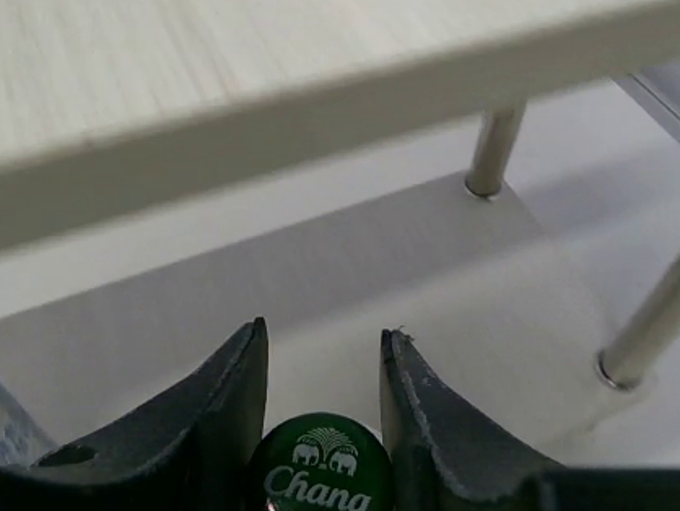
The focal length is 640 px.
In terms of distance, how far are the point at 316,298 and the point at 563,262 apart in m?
0.167

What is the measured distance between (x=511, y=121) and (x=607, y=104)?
0.276 meters

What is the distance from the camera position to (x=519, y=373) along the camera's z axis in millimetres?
370

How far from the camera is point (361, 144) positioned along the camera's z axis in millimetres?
98

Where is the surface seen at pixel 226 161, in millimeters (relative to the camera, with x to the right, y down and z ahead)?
(-16, -13, 89)

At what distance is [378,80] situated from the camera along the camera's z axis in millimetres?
90

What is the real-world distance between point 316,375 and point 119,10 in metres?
0.065

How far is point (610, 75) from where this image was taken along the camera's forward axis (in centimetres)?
11.1

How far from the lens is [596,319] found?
0.395m

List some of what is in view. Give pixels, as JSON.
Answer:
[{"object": "carried bottle", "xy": [318, 487]}]

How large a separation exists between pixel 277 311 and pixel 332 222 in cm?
8.0

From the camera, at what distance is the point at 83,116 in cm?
8.0

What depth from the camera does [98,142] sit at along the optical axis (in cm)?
7.9

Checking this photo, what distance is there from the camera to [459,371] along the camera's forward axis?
0.370 m

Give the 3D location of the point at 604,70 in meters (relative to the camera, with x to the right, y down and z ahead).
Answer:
(0.046, -0.032, 0.109)

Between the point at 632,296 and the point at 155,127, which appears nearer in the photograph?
the point at 155,127

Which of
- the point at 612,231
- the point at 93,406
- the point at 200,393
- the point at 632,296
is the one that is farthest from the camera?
the point at 612,231

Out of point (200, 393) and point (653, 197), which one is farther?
point (653, 197)
